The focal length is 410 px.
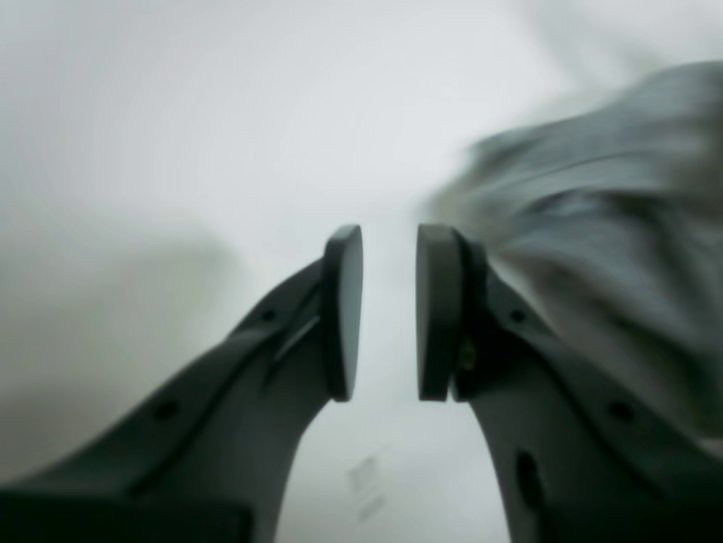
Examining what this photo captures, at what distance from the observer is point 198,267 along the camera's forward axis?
8.76 inches

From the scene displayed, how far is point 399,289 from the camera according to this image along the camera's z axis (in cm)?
22.2

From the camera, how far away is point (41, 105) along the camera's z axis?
0.799ft

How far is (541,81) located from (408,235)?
142 millimetres

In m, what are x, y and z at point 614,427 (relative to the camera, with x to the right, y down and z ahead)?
(0.036, 0.022, 0.054)

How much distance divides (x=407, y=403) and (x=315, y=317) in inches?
5.38

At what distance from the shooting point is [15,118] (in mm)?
241

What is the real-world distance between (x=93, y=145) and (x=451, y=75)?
0.212 metres

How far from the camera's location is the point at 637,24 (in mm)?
274

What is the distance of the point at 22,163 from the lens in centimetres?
23.5

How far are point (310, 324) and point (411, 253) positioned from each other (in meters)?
0.149

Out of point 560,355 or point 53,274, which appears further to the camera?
point 53,274

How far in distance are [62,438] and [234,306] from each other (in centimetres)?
9.5

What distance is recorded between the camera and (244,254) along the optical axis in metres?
0.225

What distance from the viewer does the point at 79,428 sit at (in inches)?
7.91

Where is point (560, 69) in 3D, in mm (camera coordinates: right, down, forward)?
(133, -135, 262)

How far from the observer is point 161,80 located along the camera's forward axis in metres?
0.250

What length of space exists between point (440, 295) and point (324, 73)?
8.35 inches

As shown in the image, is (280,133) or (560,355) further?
(280,133)

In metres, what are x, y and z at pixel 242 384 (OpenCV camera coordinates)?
(-0.019, 0.018, 0.068)
